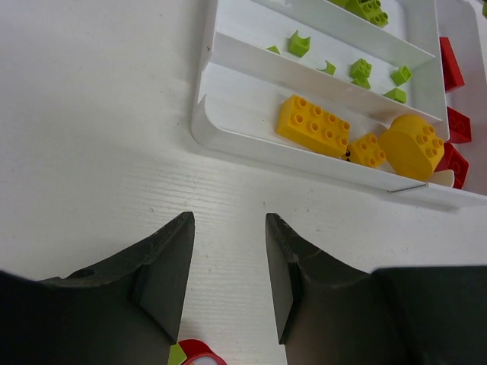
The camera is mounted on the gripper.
**Is the lime green brick @ (298, 46) to the left of the fingers?**
no

**Left or right: which lateral move takes the gripper toward the yellow brick @ (307, 125)?**
right

**In this photo, which way must the lime green brick @ (298, 46) travel vertically to reach the yellow brick @ (307, 125): up or down?**
down

**Is the offset between the white tray @ (247, 80) and the gripper's pointing line at most 0.31 inches?**
no

**would the gripper's fingertips end up beyond the white tray @ (247, 80) after going 3 inches forward?**
no

